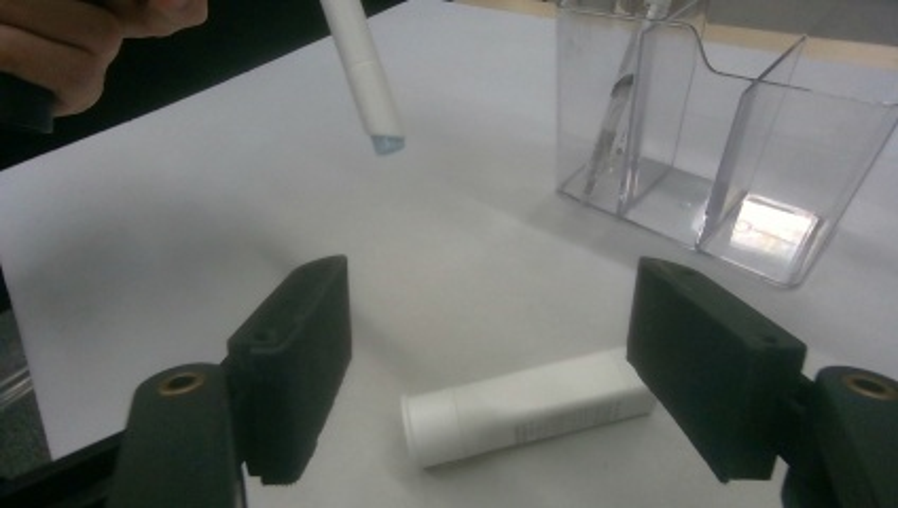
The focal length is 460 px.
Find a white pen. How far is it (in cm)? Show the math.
Position in the image: (348, 22)
Opposite edges: (349, 79), (381, 68)
Apparent size = √((381 - 349)² + (79 - 68)²) = 34 px
Actual size ≈ 1.1 cm
Distance = focal length · actual size / apparent size = 460 · 1.1 / 34 = 14.9 cm
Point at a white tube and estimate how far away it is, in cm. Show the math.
Position in the image: (562, 396)
Opposite edges: (520, 372), (535, 438)
Apparent size = √((535 - 520)² + (438 - 372)²) = 68 px
Actual size ≈ 2.3 cm
Distance = focal length · actual size / apparent size = 460 · 2.3 / 68 = 15.6 cm
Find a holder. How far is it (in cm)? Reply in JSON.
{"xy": [725, 157], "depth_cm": 18.4}
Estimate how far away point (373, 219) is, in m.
0.275
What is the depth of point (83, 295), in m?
0.261
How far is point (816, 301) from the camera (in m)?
0.193
